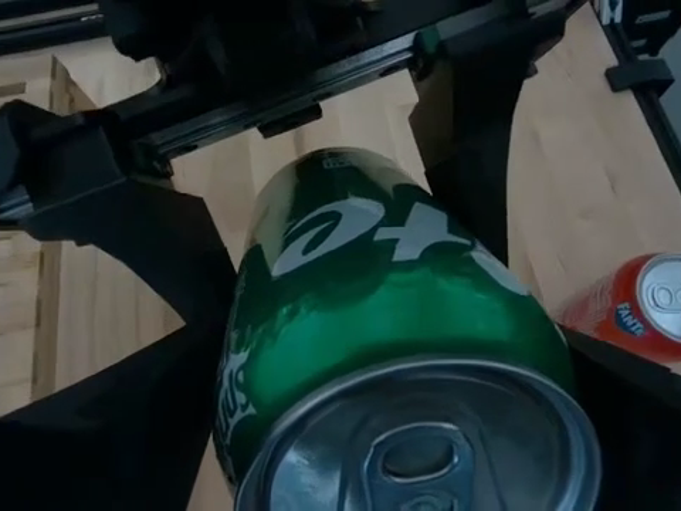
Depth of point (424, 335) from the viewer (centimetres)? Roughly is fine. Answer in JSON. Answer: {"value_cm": 6}
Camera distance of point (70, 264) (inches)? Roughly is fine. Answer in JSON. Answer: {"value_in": 17}
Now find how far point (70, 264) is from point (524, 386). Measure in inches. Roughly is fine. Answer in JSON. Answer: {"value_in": 18}
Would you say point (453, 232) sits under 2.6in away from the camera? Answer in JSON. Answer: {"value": false}
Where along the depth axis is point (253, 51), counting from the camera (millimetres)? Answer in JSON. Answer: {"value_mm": 105}
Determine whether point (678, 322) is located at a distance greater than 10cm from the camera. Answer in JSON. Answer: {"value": true}
